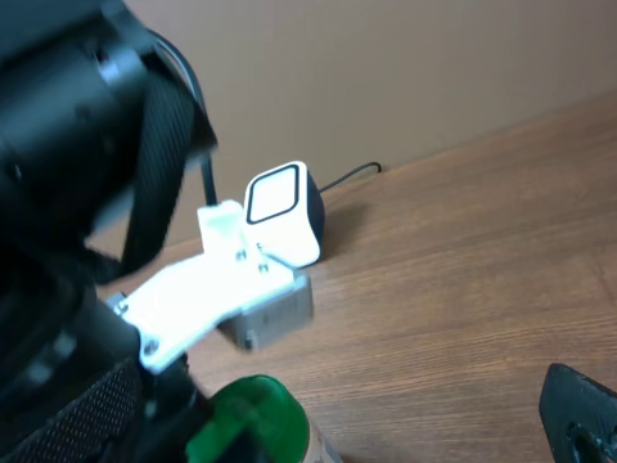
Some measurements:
**Tell me the distance from the viewpoint to the spot at pixel x=400, y=248.**
430 millimeters

**Tell me the distance from the viewpoint to the spot at pixel x=257, y=326.**
182 millimeters

**Tell me the distance from the viewpoint to the spot at pixel x=467, y=440.**
238 millimeters

**Tell me the distance from the viewpoint to the spot at pixel x=555, y=36.**
478 millimeters

**Tell me the distance from the viewpoint to the spot at pixel x=517, y=341.**
275 millimeters

